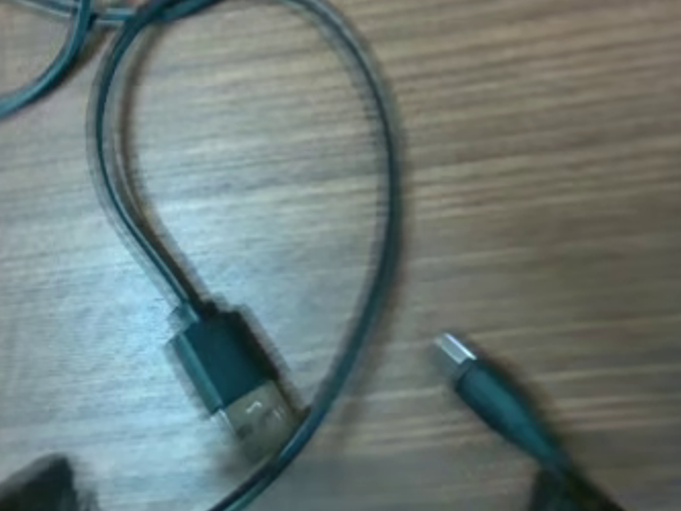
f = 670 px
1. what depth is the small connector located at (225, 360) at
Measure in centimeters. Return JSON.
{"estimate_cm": 13.0}
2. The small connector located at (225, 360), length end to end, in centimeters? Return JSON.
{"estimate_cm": 3.4}
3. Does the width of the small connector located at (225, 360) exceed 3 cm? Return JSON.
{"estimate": false}
